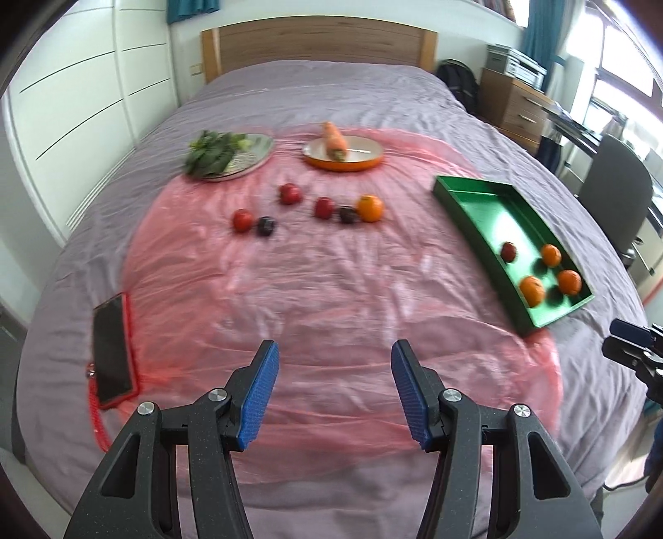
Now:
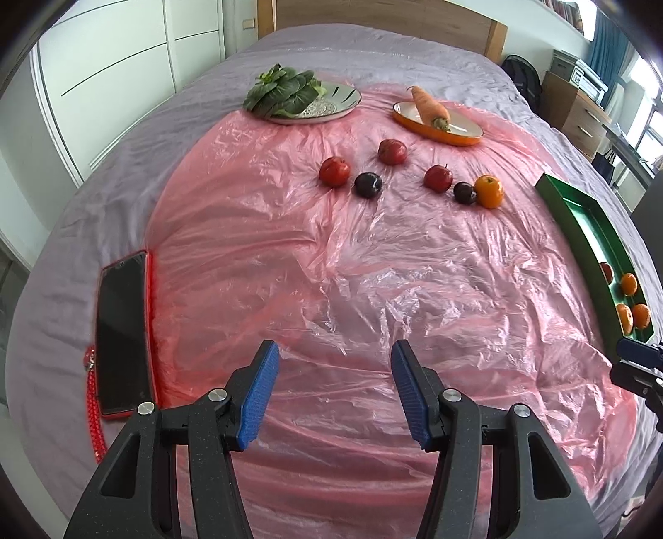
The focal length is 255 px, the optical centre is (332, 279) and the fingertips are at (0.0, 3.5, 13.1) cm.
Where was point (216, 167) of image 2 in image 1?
[163, 227]
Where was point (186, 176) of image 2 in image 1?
[144, 236]
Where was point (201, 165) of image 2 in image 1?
[154, 226]
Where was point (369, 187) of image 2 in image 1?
[263, 228]
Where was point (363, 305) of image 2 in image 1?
[250, 310]
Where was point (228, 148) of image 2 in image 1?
[170, 211]
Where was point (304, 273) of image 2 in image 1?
[215, 295]
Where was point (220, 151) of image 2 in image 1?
[165, 214]
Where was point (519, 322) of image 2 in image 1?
[377, 309]
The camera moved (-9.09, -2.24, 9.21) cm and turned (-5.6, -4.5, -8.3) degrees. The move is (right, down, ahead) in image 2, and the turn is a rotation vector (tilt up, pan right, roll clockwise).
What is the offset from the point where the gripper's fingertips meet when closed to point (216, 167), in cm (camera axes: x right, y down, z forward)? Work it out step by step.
Same point in image 1: (163, 227)
Lens distortion: too large to triangulate
Depth by eye ≈ 23.9 cm
Right of the camera ≈ -12.7 cm
Down from the camera ≈ -12.3 cm
Offset = (right, down, depth) − fingertips = (-12.7, -12.3, 23.9) − (0.0, 3.5, 13.1) = (-12.7, -15.8, 10.8) cm
Between the fingers? no
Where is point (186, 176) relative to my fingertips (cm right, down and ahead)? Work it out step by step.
Same point in image 1: (144, 236)
Lens distortion: too large to triangulate
Depth by eye ≈ 23.1 cm
Right of the camera ≈ -16.2 cm
Down from the camera ≈ -11.5 cm
Offset = (right, down, depth) − fingertips = (-16.2, -11.5, 23.1) − (0.0, 3.5, 13.1) = (-16.2, -15.0, 10.0) cm
Between the fingers? no
